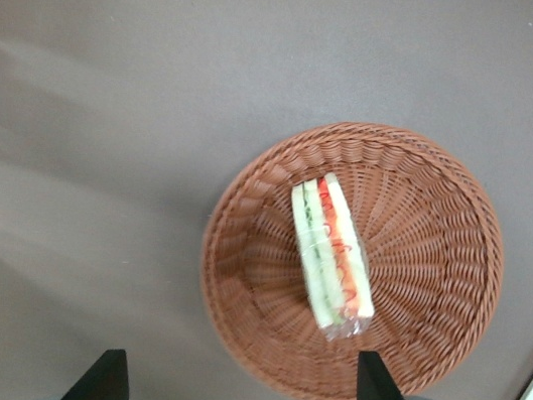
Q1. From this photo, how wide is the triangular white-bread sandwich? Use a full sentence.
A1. The real width of the triangular white-bread sandwich is roughly 54 mm.

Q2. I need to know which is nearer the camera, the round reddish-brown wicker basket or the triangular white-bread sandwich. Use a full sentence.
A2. When the round reddish-brown wicker basket and the triangular white-bread sandwich are compared by distance to the camera, the closer is the triangular white-bread sandwich.

